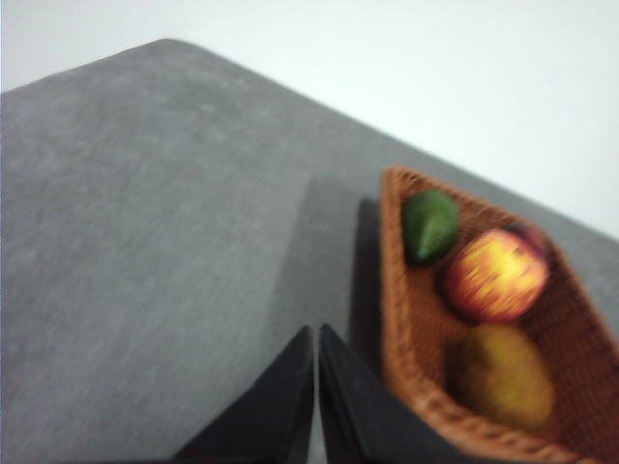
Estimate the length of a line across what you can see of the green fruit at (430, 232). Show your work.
True span ~ 7.2 cm
Opposite edges: (430, 188), (430, 264)
Span in pixels = 264 - 188 = 76 px
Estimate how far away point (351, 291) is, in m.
0.35
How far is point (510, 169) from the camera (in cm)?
73.7
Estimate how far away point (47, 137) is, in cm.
35.1
